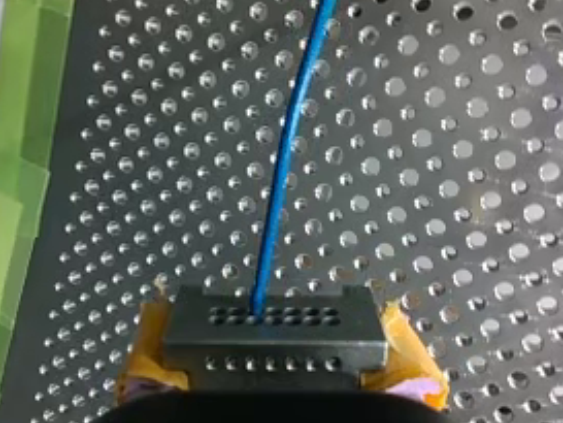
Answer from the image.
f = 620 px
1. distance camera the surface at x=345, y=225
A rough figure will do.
approximately 33 centimetres
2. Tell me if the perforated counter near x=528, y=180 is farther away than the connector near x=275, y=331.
yes
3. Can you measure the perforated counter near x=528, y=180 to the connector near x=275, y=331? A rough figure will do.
approximately 21 centimetres
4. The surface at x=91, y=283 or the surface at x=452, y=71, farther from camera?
the surface at x=91, y=283
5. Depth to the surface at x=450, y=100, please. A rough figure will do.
approximately 30 centimetres
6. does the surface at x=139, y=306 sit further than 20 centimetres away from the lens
yes
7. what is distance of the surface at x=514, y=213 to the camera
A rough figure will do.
approximately 30 centimetres
